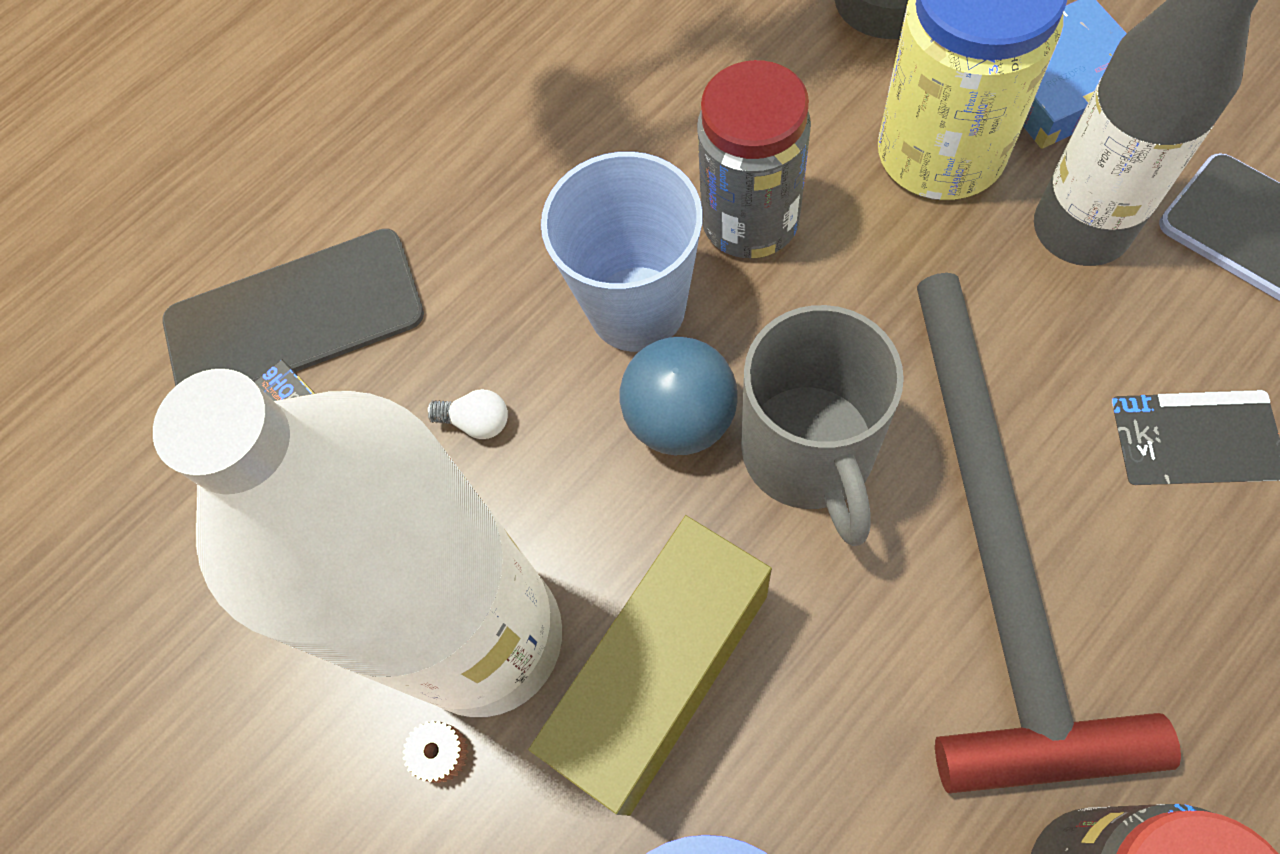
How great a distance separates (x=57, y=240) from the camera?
0.669 metres

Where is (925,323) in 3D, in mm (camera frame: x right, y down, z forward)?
(169, -61, 577)

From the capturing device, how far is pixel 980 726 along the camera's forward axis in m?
0.502

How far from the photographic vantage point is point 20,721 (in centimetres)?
54.5

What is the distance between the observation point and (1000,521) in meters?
0.516

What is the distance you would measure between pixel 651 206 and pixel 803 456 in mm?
183

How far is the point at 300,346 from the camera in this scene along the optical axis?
612 millimetres

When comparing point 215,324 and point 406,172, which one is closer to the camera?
point 215,324

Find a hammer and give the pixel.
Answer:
[1018, 602]

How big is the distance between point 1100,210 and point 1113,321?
0.072 m

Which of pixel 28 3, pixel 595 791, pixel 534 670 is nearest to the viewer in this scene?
pixel 595 791

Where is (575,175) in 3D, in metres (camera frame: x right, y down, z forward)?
(-0.035, -0.138, 0.536)

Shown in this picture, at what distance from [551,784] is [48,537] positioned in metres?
0.341

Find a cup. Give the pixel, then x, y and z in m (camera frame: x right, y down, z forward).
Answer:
(625, 242), at (-0.009, -0.113, 0.597)

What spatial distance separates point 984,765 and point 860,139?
0.396 meters

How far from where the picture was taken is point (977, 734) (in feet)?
1.583

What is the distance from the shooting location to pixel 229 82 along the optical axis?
711 mm

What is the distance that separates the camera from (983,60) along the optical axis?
1.677 ft

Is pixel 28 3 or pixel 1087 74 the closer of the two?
pixel 1087 74
